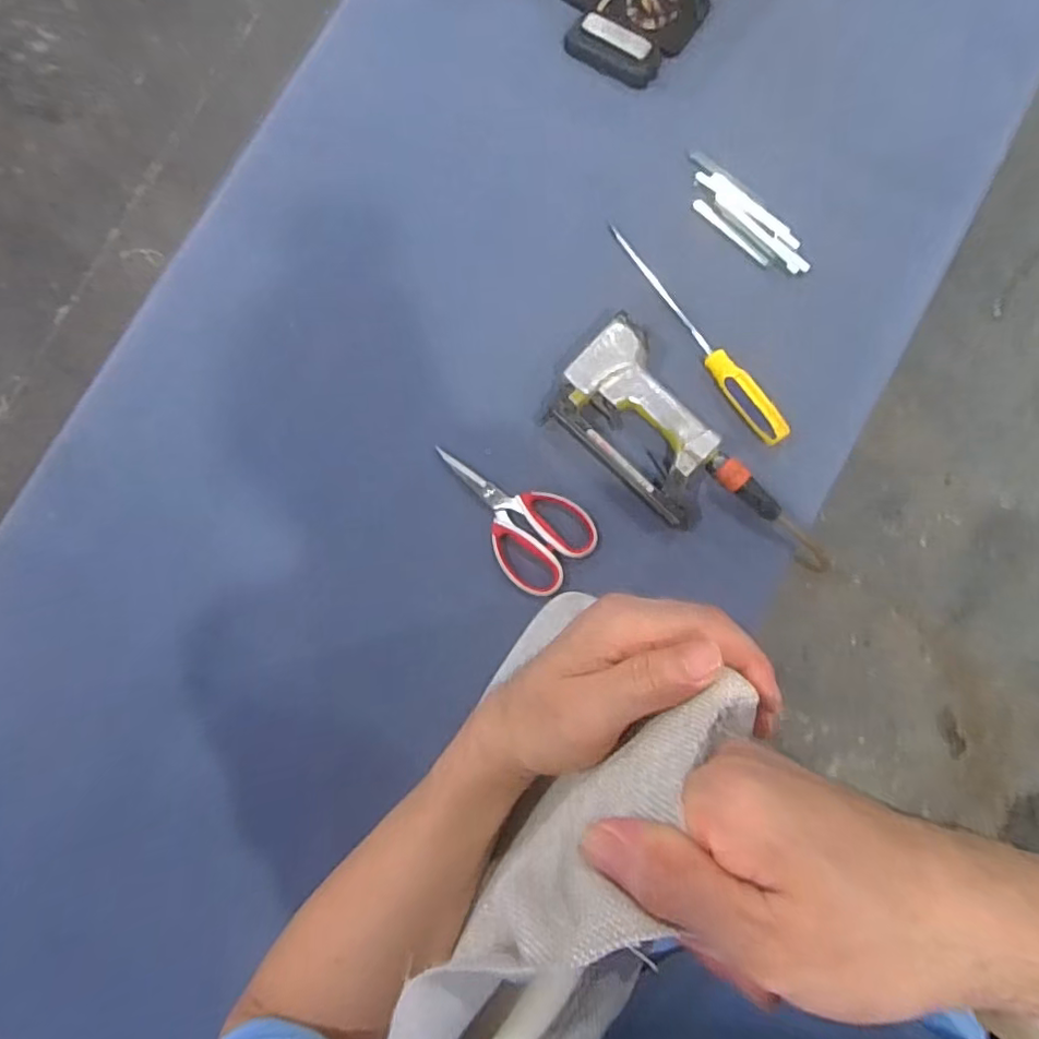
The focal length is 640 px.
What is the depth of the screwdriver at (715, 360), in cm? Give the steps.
Edge pixels: (609, 227), (783, 441)
True size across the line of sight ~ 29.0 cm
Size in pixels = sqrt((783 - 609)**2 + (441 - 227)**2) = 276 px
Depth = focal length * true size / size in pixels = 640 * 29.0 / 276 = 67.2 cm
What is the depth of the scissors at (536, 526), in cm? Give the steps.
Edge pixels: (435, 446), (569, 559)
True size across the line of sight ~ 18.3 cm
Size in pixels = sqrt((569 - 435)**2 + (559 - 446)**2) = 175 px
Depth = focal length * true size / size in pixels = 640 * 18.3 / 175 = 66.9 cm
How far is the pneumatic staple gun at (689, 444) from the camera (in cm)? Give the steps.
Edge pixels: (592, 338), (823, 569)
True size across the line of sight ~ 33.3 cm
Size in pixels = sqrt((823 - 592)**2 + (569 - 338)**2) = 327 px
Depth = focal length * true size / size in pixels = 640 * 33.3 / 327 = 65.2 cm
